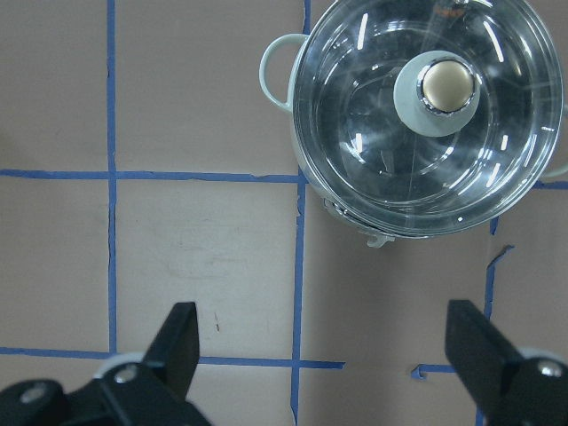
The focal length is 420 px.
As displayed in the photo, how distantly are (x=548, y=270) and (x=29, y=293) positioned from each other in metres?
0.659

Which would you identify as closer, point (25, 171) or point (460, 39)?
point (460, 39)

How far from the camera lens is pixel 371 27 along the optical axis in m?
0.390

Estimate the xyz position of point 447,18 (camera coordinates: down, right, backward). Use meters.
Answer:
(-0.181, 0.146, -0.388)

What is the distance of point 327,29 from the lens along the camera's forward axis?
0.376 metres

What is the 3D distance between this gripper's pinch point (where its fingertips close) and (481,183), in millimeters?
304

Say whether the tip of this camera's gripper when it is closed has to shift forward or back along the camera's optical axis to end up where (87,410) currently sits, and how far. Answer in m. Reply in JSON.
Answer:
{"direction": "back", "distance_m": 0.064}

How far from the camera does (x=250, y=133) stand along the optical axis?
0.510m

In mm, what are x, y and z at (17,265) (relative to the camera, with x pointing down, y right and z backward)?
(70, -353, -533)

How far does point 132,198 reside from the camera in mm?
521

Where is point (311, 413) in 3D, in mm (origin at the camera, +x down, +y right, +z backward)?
(261, 26, -537)

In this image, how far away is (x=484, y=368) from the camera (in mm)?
115

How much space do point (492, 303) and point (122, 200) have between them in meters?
0.482

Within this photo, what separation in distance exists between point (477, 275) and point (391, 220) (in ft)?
0.683

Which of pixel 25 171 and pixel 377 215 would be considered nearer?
pixel 377 215

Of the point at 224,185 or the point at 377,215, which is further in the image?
the point at 224,185

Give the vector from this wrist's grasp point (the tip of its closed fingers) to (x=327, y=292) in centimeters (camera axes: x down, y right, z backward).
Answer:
(6.3, 3.5, -36.4)

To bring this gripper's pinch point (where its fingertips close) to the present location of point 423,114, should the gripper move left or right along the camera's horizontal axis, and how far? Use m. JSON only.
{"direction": "right", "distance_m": 0.092}

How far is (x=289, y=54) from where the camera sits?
50.1 centimetres

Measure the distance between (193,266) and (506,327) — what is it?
0.401m

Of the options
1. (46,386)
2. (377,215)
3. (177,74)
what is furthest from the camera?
(177,74)

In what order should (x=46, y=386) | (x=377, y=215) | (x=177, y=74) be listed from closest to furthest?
(x=46, y=386) < (x=377, y=215) < (x=177, y=74)

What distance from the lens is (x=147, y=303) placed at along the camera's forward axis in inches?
20.96

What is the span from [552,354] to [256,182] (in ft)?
1.413

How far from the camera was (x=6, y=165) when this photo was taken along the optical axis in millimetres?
523

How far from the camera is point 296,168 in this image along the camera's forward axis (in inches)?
20.13

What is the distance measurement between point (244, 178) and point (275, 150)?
2.05 inches
